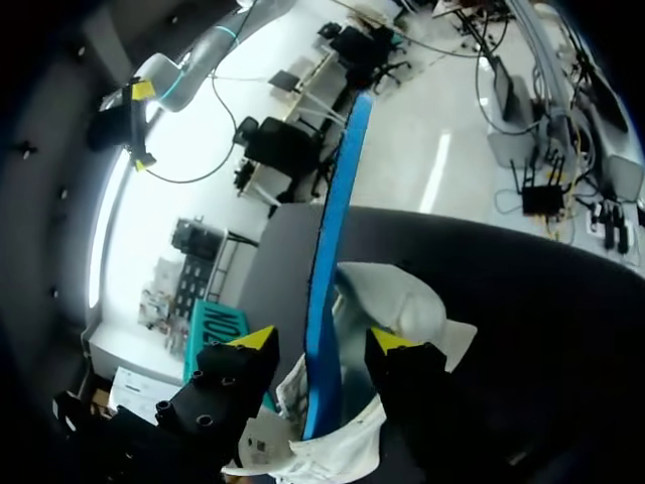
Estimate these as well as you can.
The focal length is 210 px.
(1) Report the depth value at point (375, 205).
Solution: Roughly 1.49 m.
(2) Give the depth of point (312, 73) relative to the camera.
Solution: The depth is 2.42 m.
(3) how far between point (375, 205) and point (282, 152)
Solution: About 0.92 m.
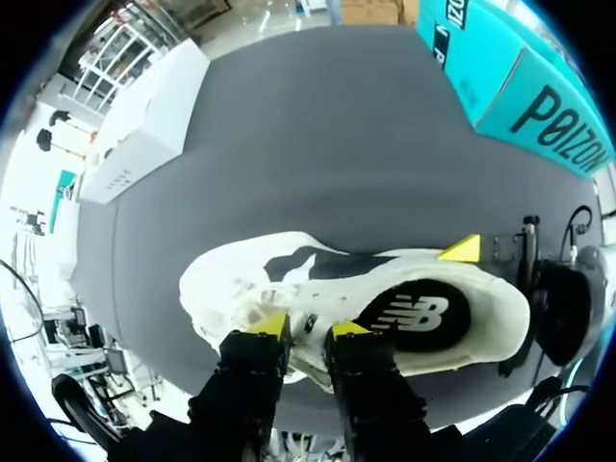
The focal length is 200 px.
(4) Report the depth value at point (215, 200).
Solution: Roughly 0.24 m.
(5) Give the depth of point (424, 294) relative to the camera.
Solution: The depth is 0.14 m.
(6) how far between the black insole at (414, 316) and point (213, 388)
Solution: About 0.15 m.
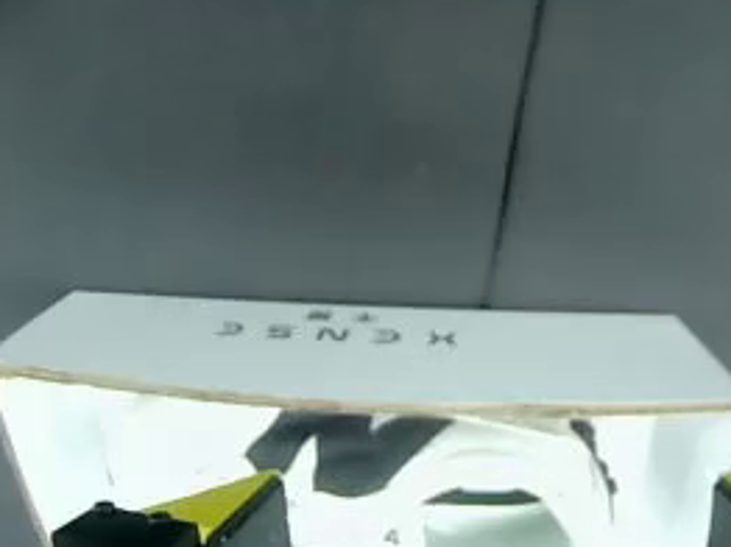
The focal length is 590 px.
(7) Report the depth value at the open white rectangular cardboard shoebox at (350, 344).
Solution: Roughly 0.28 m.
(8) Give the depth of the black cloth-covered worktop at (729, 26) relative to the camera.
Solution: The depth is 0.25 m.
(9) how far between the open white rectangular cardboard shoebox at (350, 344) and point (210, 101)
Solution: About 0.15 m.
